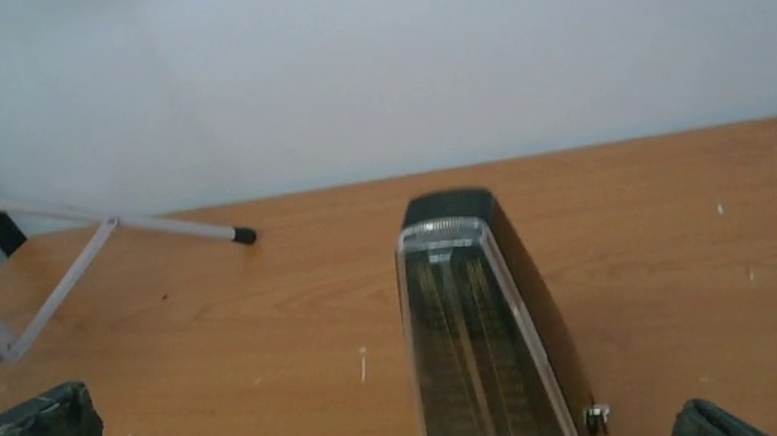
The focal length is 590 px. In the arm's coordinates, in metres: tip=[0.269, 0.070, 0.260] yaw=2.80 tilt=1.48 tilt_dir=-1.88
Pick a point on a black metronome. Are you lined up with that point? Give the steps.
Black metronome: at (510, 415)
Where the gripper would land if lowered straight down: below the image
Offset right in the image ≈ 0.011 m
Offset up in the image ≈ 0.110 m
Image right, in the arm's axes = (cos(yaw), sin(yaw)) = (cos(2.80), sin(2.80)) = (-0.942, 0.335)
Image up, in the arm's axes = (-sin(yaw), cos(yaw)) = (-0.335, -0.942)
Move = offset right × image right + offset up × image up = 0.011 × (-0.942, 0.335) + 0.110 × (-0.335, -0.942) = (-0.047, -0.100) m
Goal = tip + move = (0.269, 0.070) + (-0.047, -0.100) = (0.222, -0.030) m
Distance to move = √((-0.047)² + (-0.100)²) = 0.110 m
Lined up (within 0.02 m)? 0.110 ≥ 0.02, so no
